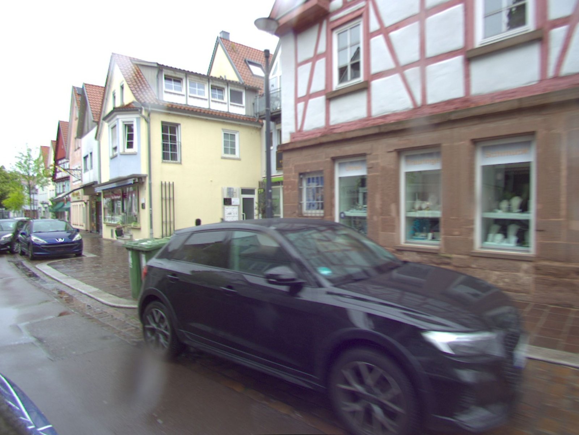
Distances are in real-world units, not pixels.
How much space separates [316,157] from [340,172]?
676mm

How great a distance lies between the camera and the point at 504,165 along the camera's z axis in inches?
237

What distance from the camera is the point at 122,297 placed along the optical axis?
17391 mm

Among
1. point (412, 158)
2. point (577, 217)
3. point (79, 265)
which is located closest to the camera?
point (577, 217)

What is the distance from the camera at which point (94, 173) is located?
1023 inches

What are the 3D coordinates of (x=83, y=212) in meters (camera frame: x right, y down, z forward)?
(-18.01, -0.44, 32.34)

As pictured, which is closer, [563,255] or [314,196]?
[563,255]

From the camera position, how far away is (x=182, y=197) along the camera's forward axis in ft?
58.9

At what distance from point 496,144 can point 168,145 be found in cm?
1535

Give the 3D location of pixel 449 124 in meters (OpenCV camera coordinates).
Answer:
(2.65, -1.49, 5.89)

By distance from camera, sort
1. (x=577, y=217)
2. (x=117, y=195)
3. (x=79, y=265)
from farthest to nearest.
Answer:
1. (x=117, y=195)
2. (x=79, y=265)
3. (x=577, y=217)

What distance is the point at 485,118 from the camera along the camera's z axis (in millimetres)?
5533

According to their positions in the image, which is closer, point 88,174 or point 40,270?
point 40,270

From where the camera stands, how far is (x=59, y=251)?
13.6 metres

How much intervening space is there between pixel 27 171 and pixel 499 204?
1203 inches

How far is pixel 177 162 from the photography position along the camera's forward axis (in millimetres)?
17874

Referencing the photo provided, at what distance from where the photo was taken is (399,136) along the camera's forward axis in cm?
657

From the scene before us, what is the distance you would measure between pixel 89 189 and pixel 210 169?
13.9 m

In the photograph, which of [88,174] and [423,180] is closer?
[423,180]

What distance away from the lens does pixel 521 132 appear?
17.0ft

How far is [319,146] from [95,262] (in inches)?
344

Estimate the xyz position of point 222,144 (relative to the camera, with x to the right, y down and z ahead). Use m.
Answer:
(-3.55, -3.77, 19.27)

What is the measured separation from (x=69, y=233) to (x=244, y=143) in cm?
947
